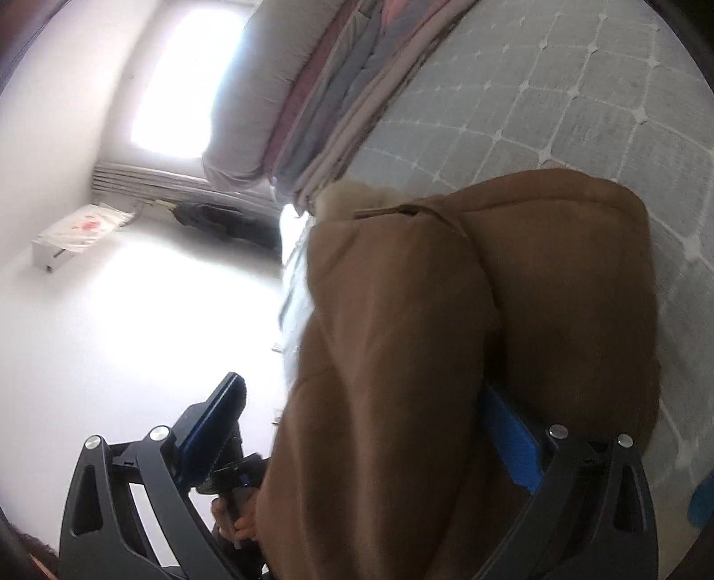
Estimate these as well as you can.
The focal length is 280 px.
[request] Which is closer: the spot at (252, 100), the spot at (525, 297)? Tell me briefly.
[reply] It's the spot at (525, 297).
[request] please estimate depth for the spot at (179, 453)
No need to be exact. Tell me briefly.
[reply] About 6 centimeters from the camera.
[request] I'm checking: the spot at (406, 70) further than 20 centimeters from the camera? Reply YES or NO.
[reply] YES
[request] dist the spot at (179, 453) to the spot at (525, 297)? No need to be exact. Tell me briefly.
[reply] The distance is about 17 centimeters.
[request] How far is the spot at (244, 73) located from the spot at (406, 70)? No need to be exact. Tell me briefly.
[reply] It's about 37 centimeters.
